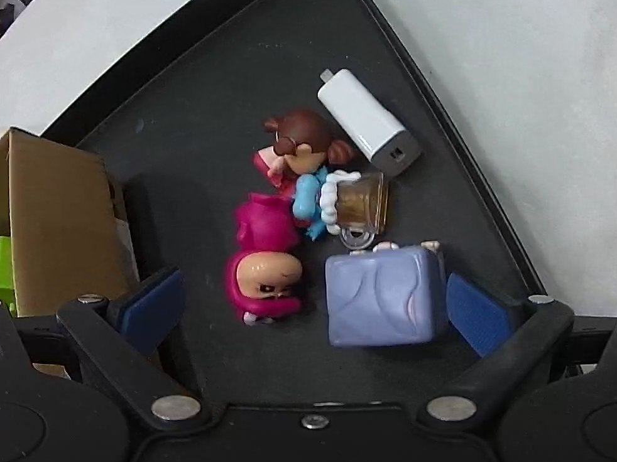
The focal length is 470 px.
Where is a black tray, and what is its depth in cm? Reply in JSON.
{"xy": [174, 119], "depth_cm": 30.5}
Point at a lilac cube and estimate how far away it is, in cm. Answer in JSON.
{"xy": [383, 297], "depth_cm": 16.6}
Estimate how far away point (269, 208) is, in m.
0.215
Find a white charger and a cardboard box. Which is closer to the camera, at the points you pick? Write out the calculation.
White charger: at (372, 128), depth ≈ 19.8 cm
Cardboard box: at (44, 193), depth ≈ 23.1 cm
Comparison: 19.8 < 23.1
Closer: white charger
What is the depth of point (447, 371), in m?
0.180
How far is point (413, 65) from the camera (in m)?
0.201
